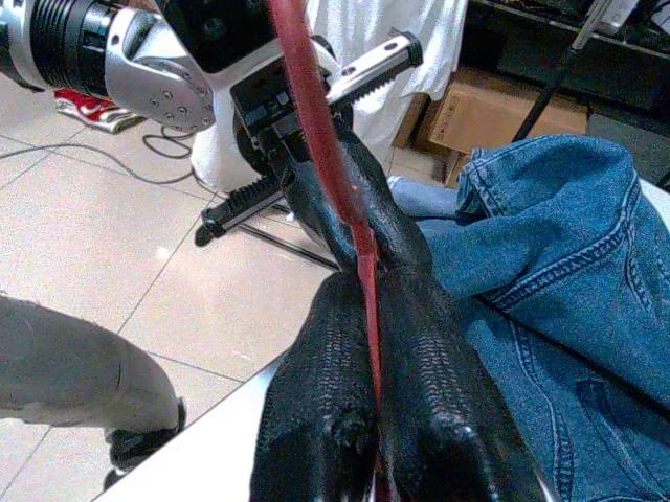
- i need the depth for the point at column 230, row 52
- ~15.0 cm
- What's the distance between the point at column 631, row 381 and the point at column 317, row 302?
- ~22.3 cm
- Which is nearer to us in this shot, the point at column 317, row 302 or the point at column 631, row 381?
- The point at column 317, row 302
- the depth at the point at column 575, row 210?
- ~23.6 cm
